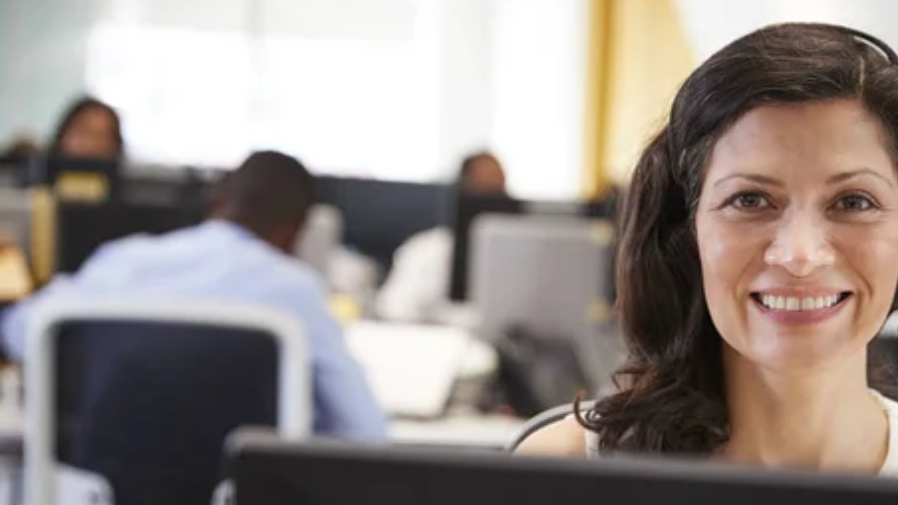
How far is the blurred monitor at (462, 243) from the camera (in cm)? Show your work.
Endpoints: (477, 194), (463, 301)
Actual size ≈ 32.1 cm
Size in pixels = √((477 - 463)² + (301 - 194)²) = 108 px
Focal length ≈ 1410 px
Distance = focal length × actual size / size in pixels = 1410 × 32.1 / 108 = 419.1 cm
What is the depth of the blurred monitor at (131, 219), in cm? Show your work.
Endpoints: (58, 221), (203, 218)
Actual size ≈ 35.5 cm
Size in pixels = √((203 - 58)² + (221 - 218)²) = 145 px
Distance = focal length × actual size / size in pixels = 1410 × 35.5 / 145 = 345.2 cm
